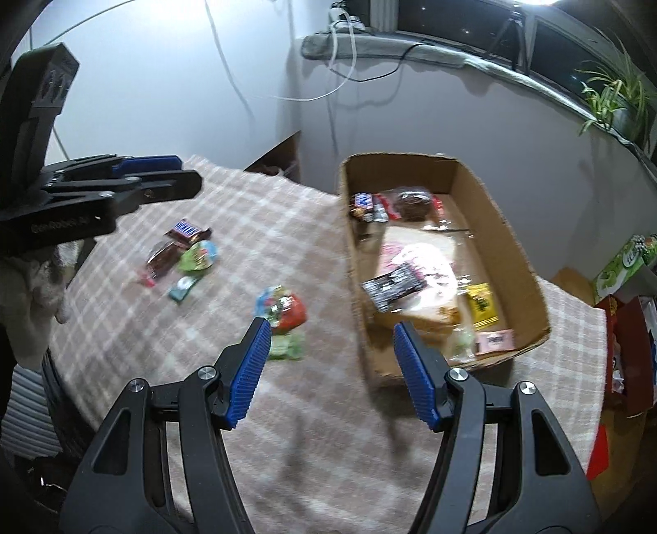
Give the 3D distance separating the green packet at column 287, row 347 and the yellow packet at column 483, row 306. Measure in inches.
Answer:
7.4
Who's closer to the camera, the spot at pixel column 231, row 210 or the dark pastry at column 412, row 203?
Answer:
dark pastry at column 412, row 203
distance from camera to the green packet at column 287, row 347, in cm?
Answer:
21.2
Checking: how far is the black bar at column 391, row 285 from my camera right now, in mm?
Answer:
186
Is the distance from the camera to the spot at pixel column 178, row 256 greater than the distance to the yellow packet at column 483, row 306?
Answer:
Yes
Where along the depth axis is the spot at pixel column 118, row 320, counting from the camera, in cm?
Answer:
22.4
